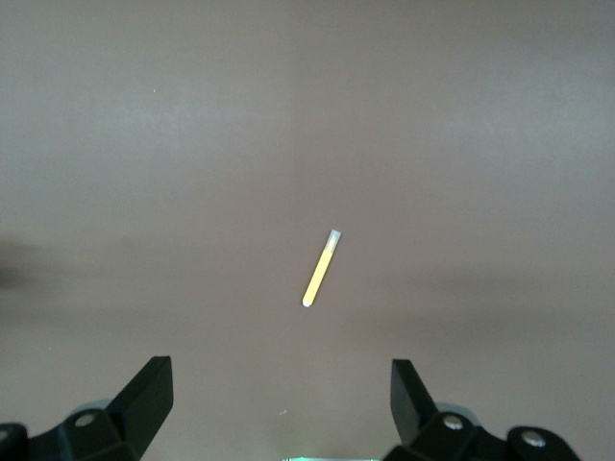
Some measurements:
Question: Report the depth value at the spot at pixel x=420, y=46.
Answer: 55.2 cm

Question: At what distance from the camera does the spot at pixel x=193, y=258 appear?
Answer: 60.5 cm

Question: Report the depth value at the spot at pixel x=546, y=227.
Answer: 58.8 cm

Question: Report the depth value at the spot at pixel x=313, y=318.
Answer: 61.7 cm

Question: For the log: distance between the spot at pixel x=546, y=227 and the spot at pixel x=558, y=246?
Answer: 3.9 cm

Question: Depth to the spot at pixel x=558, y=246, please.
Answer: 59.2 cm

